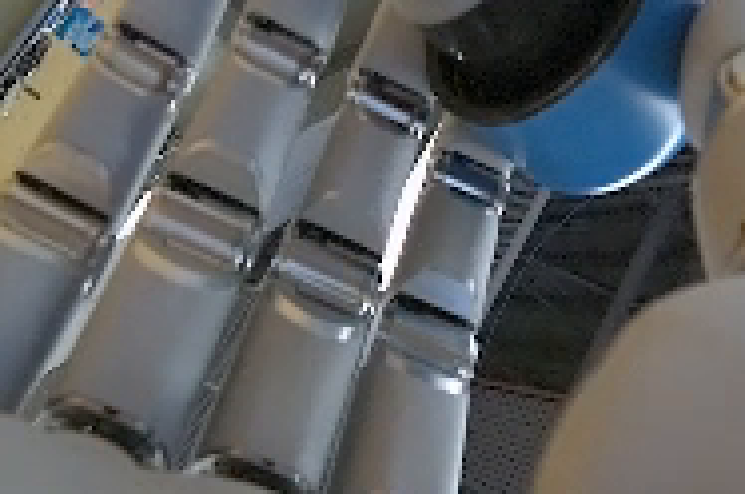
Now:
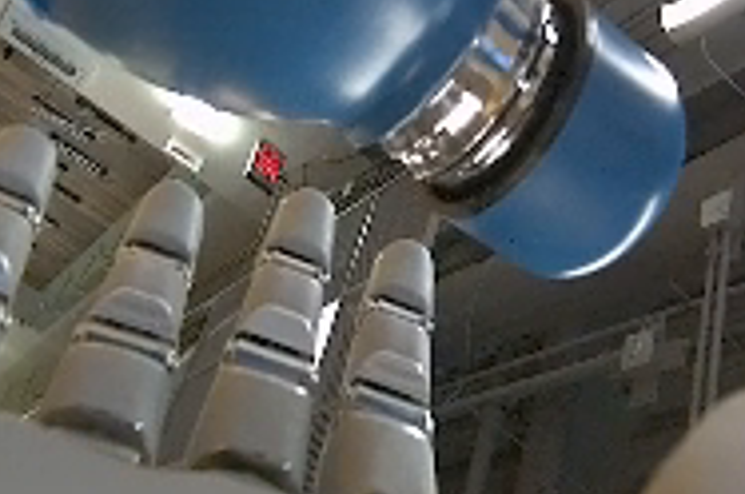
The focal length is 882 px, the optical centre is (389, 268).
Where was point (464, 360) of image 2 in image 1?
hidden
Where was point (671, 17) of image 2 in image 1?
out of view
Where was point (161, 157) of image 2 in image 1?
out of view
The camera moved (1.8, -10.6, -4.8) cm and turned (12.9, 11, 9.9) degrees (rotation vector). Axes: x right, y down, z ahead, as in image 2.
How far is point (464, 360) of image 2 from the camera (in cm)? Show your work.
Match in image 1: hidden, so can't triangulate
Depth ≈ 410.4 cm
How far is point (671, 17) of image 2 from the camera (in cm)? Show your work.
Match in image 1: out of view, so can't triangulate
Depth ≈ 324.9 cm
